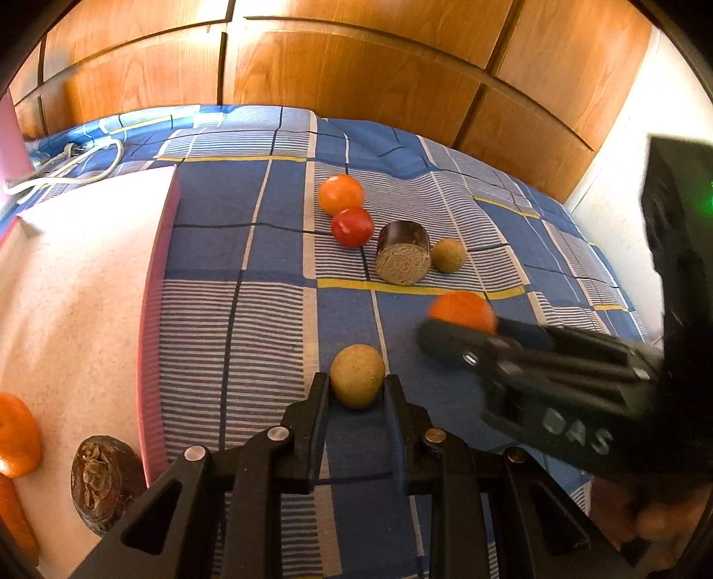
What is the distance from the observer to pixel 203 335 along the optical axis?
4.77 inches

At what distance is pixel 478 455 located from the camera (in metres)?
0.069

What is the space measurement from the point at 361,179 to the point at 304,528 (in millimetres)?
270

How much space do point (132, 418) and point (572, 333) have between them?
21.5 centimetres

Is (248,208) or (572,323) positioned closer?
(248,208)

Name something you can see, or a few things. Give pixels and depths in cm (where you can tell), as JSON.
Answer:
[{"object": "blue checked cloth", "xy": [276, 209], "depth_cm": 19.1}, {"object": "wrinkled dark brown fruit", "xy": [105, 483]}, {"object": "mandarin", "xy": [16, 434]}, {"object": "pink-rimmed tray", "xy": [154, 312], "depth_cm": 10.6}, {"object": "small tan-yellow ball-shaped fruit", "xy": [357, 375], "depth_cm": 11.1}]

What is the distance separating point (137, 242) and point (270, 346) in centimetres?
12.1

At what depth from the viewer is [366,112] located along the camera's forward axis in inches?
13.13

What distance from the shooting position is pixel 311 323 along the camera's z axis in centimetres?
14.3

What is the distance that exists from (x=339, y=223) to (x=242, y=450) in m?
0.146

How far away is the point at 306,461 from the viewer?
0.224 ft

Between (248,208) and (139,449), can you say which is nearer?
(139,449)

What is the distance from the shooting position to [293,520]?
3.25 inches

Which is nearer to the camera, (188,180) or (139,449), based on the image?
(139,449)

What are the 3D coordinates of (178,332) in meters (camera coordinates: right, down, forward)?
(-0.088, 0.011, 0.118)

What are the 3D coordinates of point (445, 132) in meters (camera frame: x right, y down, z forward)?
(0.153, -0.299, 0.370)

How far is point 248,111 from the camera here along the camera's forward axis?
0.911 ft

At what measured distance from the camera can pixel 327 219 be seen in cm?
19.9
